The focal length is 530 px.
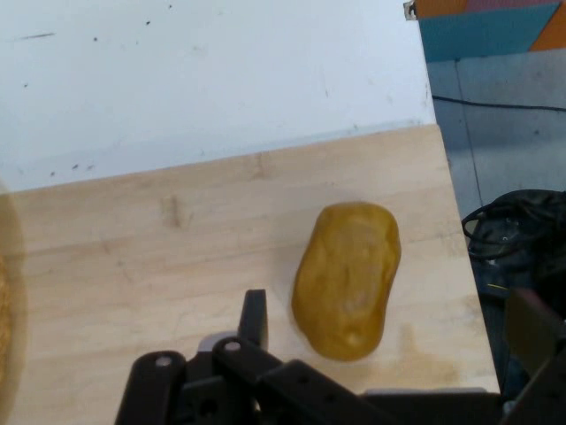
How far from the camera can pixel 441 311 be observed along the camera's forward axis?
33.9 centimetres

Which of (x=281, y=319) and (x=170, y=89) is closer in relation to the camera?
(x=281, y=319)

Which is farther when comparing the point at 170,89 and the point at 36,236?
the point at 170,89

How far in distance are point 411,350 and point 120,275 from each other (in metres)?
0.196

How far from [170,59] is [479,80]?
0.755 m

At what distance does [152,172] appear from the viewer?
1.241ft

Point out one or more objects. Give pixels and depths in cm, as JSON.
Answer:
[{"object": "wooden board", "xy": [159, 257], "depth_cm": 36.2}, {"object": "potato", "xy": [348, 279], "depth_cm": 29.8}]

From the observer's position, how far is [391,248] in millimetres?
305

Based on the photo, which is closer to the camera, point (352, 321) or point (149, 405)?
point (149, 405)

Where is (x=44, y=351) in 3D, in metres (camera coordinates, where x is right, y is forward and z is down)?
(-0.157, 0.355, 0.092)

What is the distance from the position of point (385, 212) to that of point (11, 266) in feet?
0.836

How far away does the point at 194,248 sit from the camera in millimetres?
362

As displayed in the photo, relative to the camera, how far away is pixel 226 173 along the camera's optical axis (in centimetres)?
37.3

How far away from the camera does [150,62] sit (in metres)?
0.423

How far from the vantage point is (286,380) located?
111 mm

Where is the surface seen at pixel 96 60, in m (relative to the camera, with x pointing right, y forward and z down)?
(-0.148, 0.428, -0.120)

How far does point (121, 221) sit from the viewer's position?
371mm

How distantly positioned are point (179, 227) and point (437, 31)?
71.6cm
